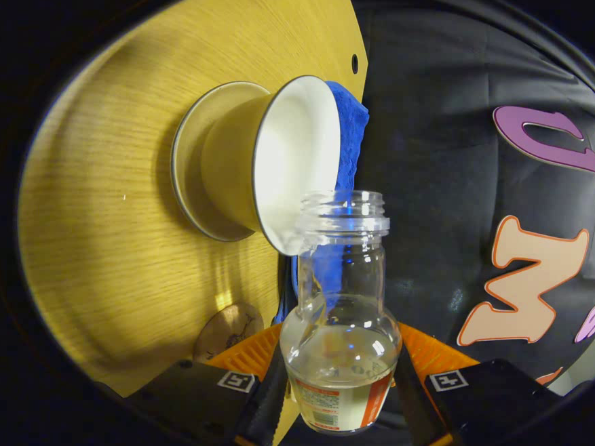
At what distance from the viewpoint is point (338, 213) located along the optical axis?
0.08 m

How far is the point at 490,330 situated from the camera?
28.0cm

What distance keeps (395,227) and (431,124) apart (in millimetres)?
276

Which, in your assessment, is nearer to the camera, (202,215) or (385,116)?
(202,215)

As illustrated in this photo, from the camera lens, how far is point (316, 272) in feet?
0.28

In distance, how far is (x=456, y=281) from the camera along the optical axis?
334 mm

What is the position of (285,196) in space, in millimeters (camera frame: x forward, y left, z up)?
(130, 8, 18)

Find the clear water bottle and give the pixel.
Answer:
(341,329)

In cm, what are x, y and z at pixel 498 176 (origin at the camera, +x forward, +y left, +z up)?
(28.9, -39.6, 11.4)

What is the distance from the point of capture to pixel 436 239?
0.36 metres

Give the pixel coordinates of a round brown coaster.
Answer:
[228, 326]

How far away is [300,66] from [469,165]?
0.38 meters

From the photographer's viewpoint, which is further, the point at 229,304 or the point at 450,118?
the point at 450,118

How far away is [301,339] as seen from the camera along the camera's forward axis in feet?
0.27

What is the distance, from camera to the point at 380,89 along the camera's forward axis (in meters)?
0.39

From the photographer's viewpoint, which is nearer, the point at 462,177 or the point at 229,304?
the point at 229,304

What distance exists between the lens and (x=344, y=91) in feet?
0.80

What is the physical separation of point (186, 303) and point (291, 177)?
0.405 ft

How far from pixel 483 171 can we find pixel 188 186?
48.2 centimetres

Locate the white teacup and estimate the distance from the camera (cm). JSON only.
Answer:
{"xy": [289, 159], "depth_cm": 13.1}
